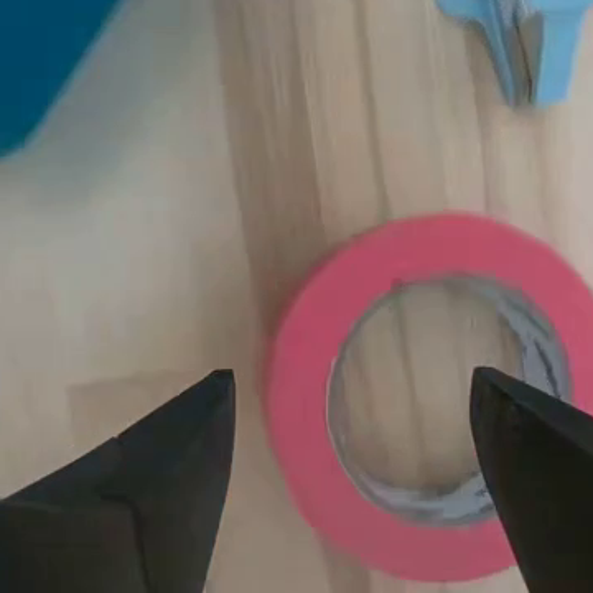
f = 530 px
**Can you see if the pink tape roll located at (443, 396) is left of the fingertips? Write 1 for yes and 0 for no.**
0

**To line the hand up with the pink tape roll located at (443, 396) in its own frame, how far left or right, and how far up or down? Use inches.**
1.5 in right, then 1.8 in down

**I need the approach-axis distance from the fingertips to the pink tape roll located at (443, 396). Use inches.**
2.9 in

